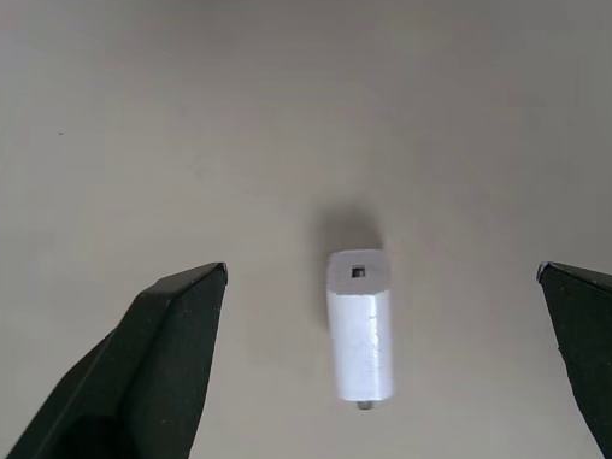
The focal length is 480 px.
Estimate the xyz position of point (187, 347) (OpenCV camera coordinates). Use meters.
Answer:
(-0.019, 0.019, 0.078)

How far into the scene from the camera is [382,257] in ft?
0.573

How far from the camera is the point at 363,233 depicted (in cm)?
18.6

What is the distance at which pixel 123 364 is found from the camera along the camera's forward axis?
0.063m

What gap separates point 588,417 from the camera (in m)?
0.080

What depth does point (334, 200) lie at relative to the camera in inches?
7.20

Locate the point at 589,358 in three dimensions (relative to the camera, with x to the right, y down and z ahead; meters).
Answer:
(0.051, 0.023, 0.080)

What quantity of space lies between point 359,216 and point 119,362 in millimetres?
131

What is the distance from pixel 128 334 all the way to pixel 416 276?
0.455 feet

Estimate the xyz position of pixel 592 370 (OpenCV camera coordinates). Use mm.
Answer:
(50, 25, 79)

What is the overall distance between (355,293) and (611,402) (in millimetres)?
94

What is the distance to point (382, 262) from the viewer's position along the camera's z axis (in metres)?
0.173

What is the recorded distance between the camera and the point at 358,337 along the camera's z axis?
16.6 cm

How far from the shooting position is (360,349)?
16.7 centimetres

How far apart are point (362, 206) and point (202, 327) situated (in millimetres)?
107

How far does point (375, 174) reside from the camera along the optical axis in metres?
0.177
